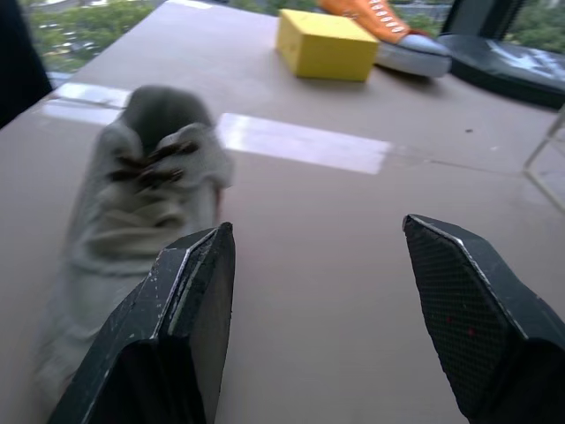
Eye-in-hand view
Q1. Pixel 400,151: how much farther than pixel 179,97?
[a] 26.3 cm
[b] 13.5 cm
[c] 3.6 cm
[d] 6.9 cm
A1. [b] 13.5 cm

Q2. Pixel 119,82: how much farther than the shoe at pixel 141,202?
[a] 37.1 cm
[b] 17.6 cm
A2. [b] 17.6 cm

Q3. Pixel 478,122: how much farther than pixel 174,142?
[a] 24.4 cm
[b] 11.6 cm
[c] 51.6 cm
A3. [a] 24.4 cm

